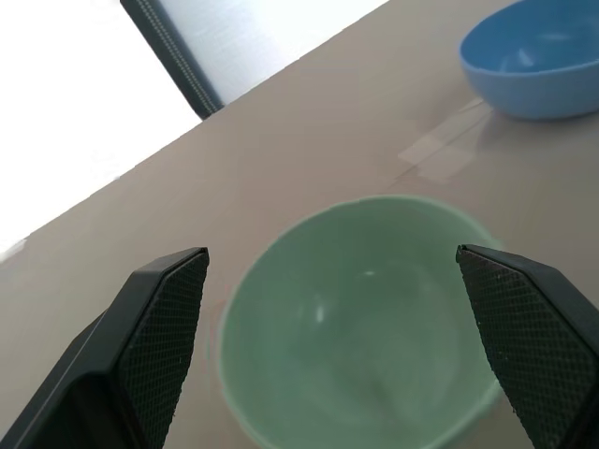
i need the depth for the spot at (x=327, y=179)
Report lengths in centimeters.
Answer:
The spot at (x=327, y=179) sits about 33.6 cm away.
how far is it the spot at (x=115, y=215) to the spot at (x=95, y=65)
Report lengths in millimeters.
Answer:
404 mm
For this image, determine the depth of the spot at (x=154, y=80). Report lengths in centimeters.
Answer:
Estimated at 79.4 cm.
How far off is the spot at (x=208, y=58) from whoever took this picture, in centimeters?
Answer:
Approximately 82.5 cm.
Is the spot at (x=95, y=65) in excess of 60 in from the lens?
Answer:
nope
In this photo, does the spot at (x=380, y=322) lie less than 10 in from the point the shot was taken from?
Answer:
yep
